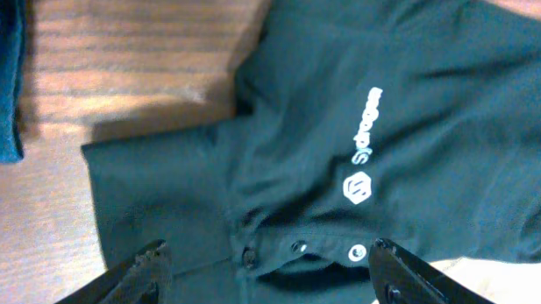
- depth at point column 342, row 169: 21.7 cm.
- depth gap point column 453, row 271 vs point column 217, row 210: 7.8 cm.
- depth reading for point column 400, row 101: 23.1 cm.
